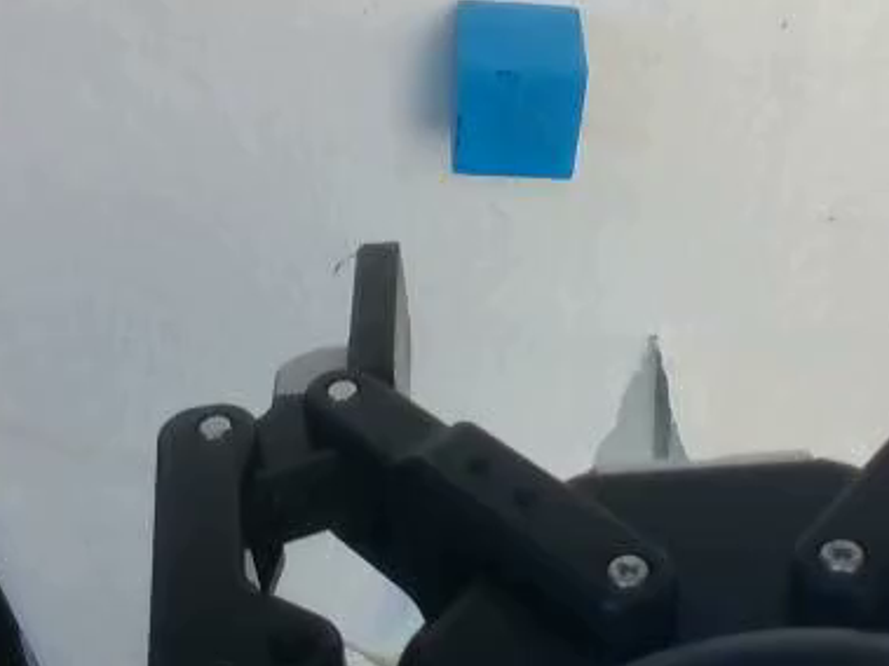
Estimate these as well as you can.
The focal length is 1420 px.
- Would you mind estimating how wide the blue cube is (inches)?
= 2.0
